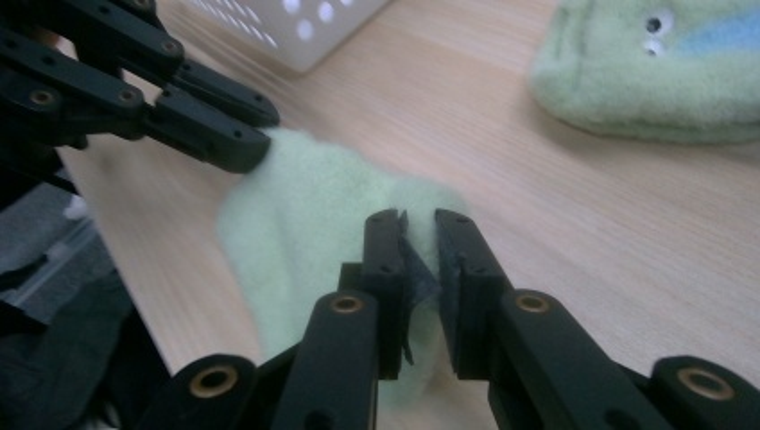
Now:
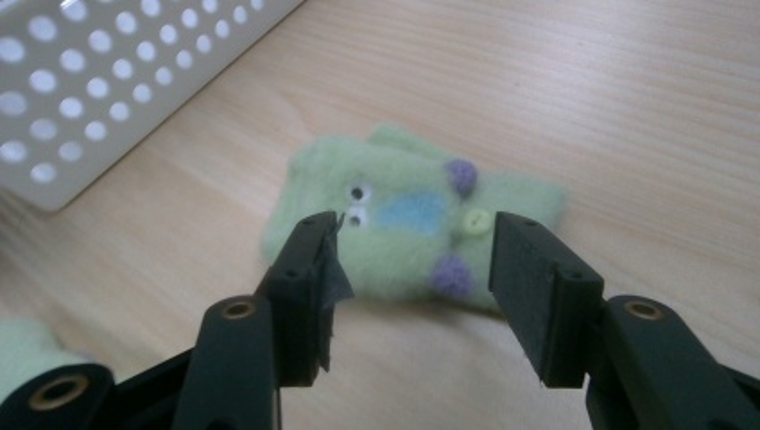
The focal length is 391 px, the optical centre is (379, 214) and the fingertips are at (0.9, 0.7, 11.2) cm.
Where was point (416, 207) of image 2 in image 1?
[745, 28]
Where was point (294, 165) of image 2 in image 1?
[565, 6]
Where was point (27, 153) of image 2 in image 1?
[300, 4]
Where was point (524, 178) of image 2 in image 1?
out of view
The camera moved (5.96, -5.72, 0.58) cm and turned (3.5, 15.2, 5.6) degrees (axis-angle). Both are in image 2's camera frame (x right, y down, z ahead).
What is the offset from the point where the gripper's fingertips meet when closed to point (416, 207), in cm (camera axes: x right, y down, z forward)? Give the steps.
Match in image 1: (745, 28)
Lens distortion: small
Corrected for the turn = (745, 28) rotated by (-3.5, -15.2, -5.6) degrees = (566, 61)
Parallax in x = 566 − 416 = 150 px
Pixels from centre = 566 − 379 = 187 px
Depth = (focal length × move right − pixels from centre × move ahead) / parallax = (391 × 5.96 − 187 × 0.58) / 150 = (2330.36 − 108.46) / 150 = 2221.9 / 150 = 14.8 cm
Right of the camera = (x − centre x) × depth / focal length = (416 − 379) × 14.8 / 391 = 1.4 cm
Down from the camera = (y − centre y) × depth / focal length = (207 − 214) × 14.8 / 391 = -0.3 cm
Offset = (right, down, depth) − fingertips = (1.4, -0.3, 14.8) − (0.9, 0.7, 11.2) = (0.5, -1.0, 3.6) cm
Between the fingers? no
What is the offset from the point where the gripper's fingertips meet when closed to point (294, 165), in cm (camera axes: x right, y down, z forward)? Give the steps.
Match in image 1: (565, 6)
Lens distortion: small
Corrected for the turn = (565, 6) rotated by (-3.5, -15.2, -5.6) degrees = (429, 39)
Parallax in x = 429 − 294 = 135 px
Pixels from centre = 429 − 379 = 50 px
Depth = (focal length × move right − pixels from centre × move ahead) / parallax = (391 × 5.96 − 50 × 0.58) / 135 = (2330.36 − 29) / 135 = 2301.36 / 135 = 17.0 cm
Right of the camera = (x − centre x) × depth / focal length = (294 − 379) × 17.0 / 391 = -3.7 cm
Down from the camera = (y − centre y) × depth / focal length = (165 − 214) × 17.0 / 391 = -2.1 cm
Offset = (right, down, depth) − fingertips = (-3.7, -2.1, 17.0) − (0.9, 0.7, 11.2) = (-4.6, -2.8, 5.8) cm
Between the fingers? no
